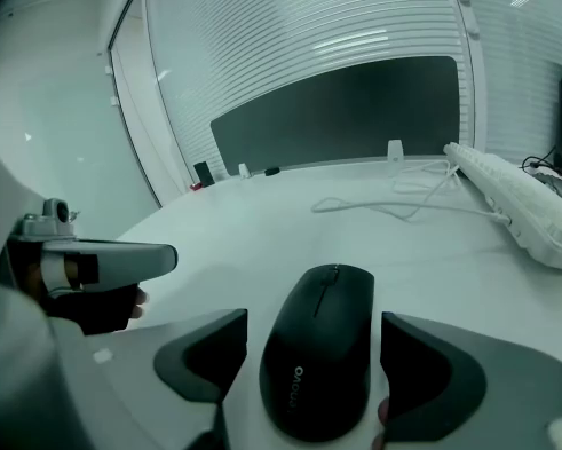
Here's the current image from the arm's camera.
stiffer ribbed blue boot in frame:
False
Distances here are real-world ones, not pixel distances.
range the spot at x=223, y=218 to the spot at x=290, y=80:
42.3 cm
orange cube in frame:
False
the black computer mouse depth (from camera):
7.6 cm
